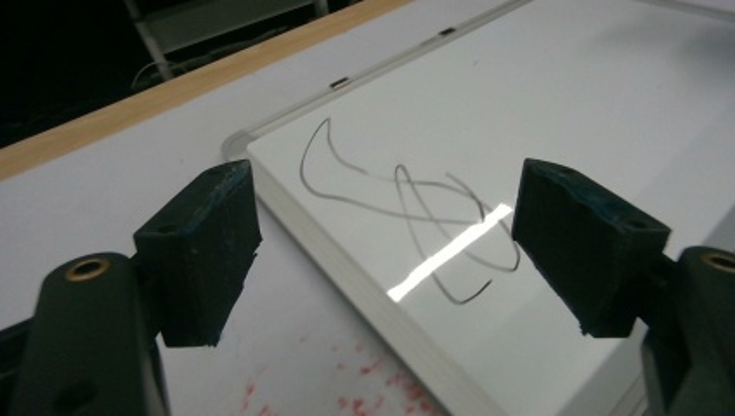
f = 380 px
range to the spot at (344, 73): 36cm
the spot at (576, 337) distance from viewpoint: 17cm
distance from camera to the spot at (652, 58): 32cm
